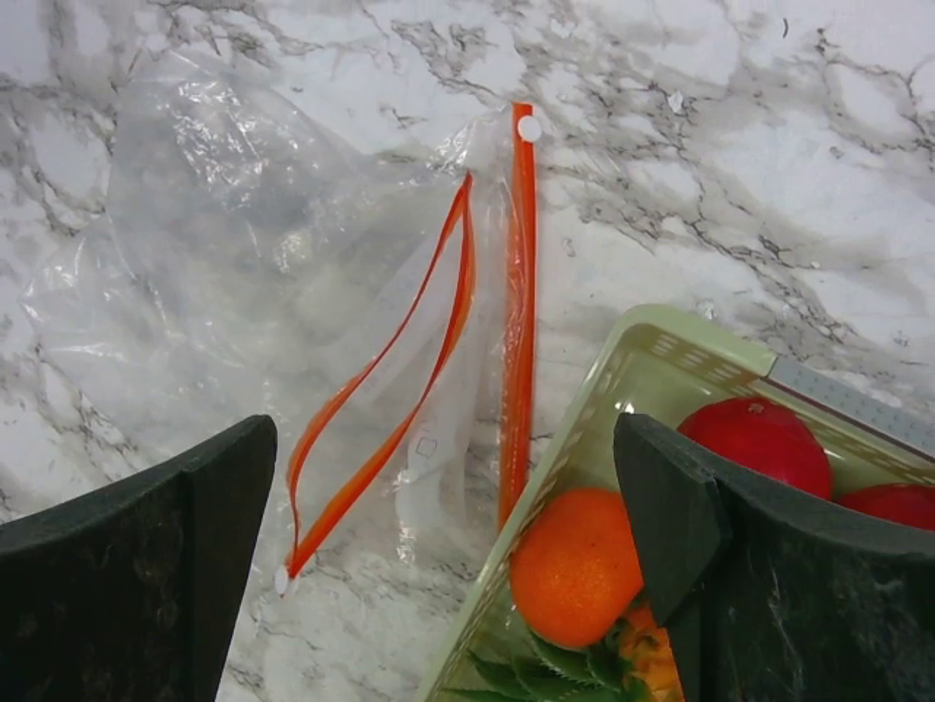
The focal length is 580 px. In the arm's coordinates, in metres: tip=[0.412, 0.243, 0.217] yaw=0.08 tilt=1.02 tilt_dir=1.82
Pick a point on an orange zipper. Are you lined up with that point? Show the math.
Orange zipper: at (520, 242)
Where the gripper would land if lowered vertically: (538, 422)
Gap right in the picture ~ -0.008 m
Gap up in the picture ~ 0.108 m
Picture right, in the arm's axes = (cos(yaw), sin(yaw)) = (cos(0.08), sin(0.08)) = (0.997, 0.080)
Picture up, in the arm's axes = (-sin(yaw), cos(yaw)) = (-0.080, 0.997)
Move = gap right * picture right + gap up * picture up = -0.008 * (0.997, 0.080) + 0.108 * (-0.080, 0.997) = (-0.017, 0.107) m
New position = tip + move = (0.412, 0.243) + (-0.017, 0.107) = (0.395, 0.350) m
Distance to move = sqrt((-0.017)**2 + 0.107**2) = 0.108 m
Lined up (within 0.02 m)? 0.108 >= 0.02, so no
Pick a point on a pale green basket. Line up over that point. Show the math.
Pale green basket: at (661, 379)
Where the gripper would land if lowered vertically: (538, 422)
Gap right in the picture ~ 0.070 m
Gap up in the picture ~ 0.023 m
Picture right, in the arm's axes = (cos(yaw), sin(yaw)) = (cos(0.08), sin(0.08)) = (0.997, 0.080)
Picture up, in the arm's axes = (-sin(yaw), cos(yaw)) = (-0.080, 0.997)
Move = gap right * picture right + gap up * picture up = 0.070 * (0.997, 0.080) + 0.023 * (-0.080, 0.997) = (0.068, 0.029) m
New position = tip + move = (0.412, 0.243) + (0.068, 0.029) = (0.480, 0.272) m
Distance to move = sqrt(0.068**2 + 0.029**2) = 0.074 m
Already lined up (within 0.02 m)? 0.074 >= 0.02, so no
